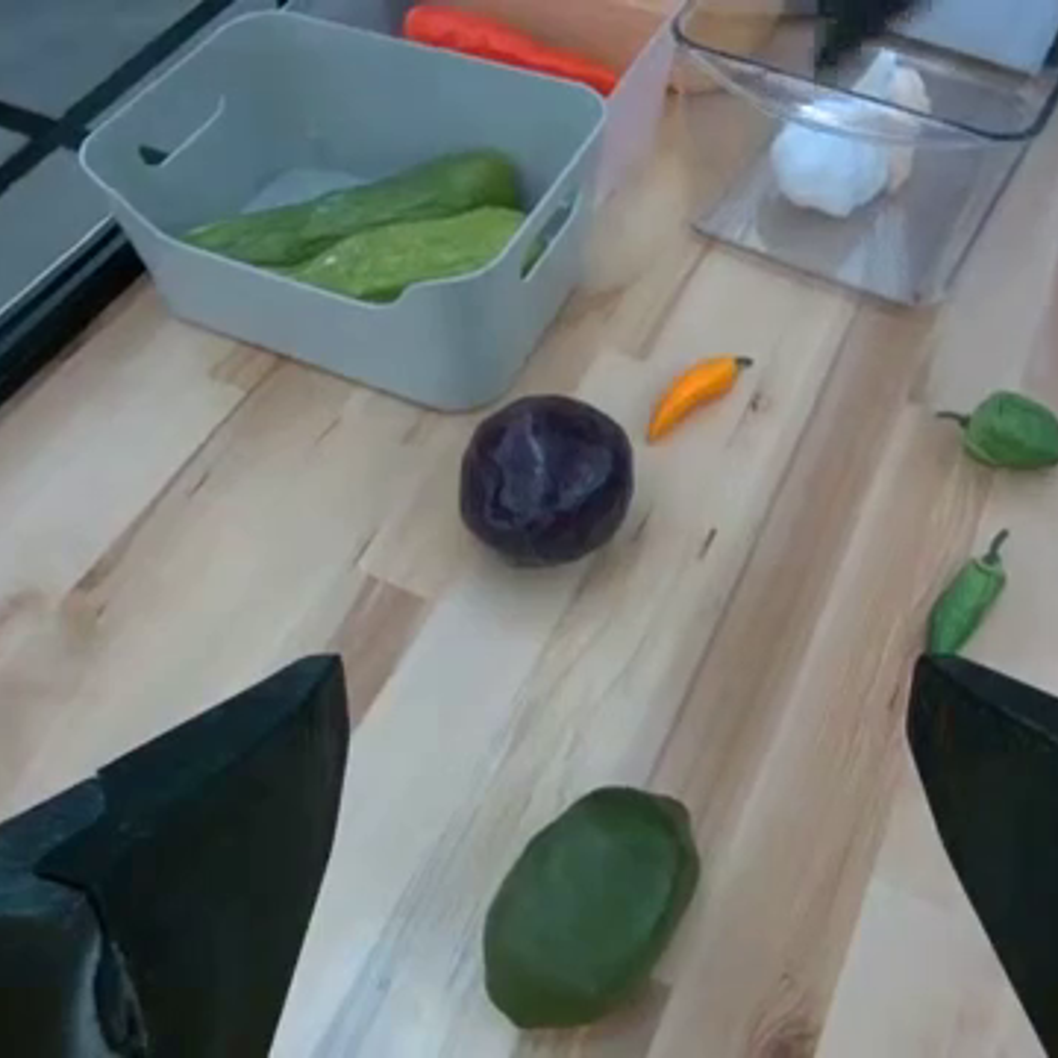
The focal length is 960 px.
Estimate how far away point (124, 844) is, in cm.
6.4
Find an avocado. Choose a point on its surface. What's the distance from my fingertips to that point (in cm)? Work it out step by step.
Where the fingertips would meet: at (629, 705), depth ≈ 11.0 cm
Avocado: at (589, 903), depth ≈ 26.2 cm
Ahead = object depth - fingertip depth = 26.2 - 11.0 = 15.2 cm
Right of the fingertips ≈ 0.3 cm
Down from the fingertips ≈ 8.1 cm
Total distance = √(ahead² + right² + down²) = √(15.2² + 0.3² + 8.1²) = 17.2 cm
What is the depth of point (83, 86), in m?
2.07
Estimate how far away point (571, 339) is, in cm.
43.8
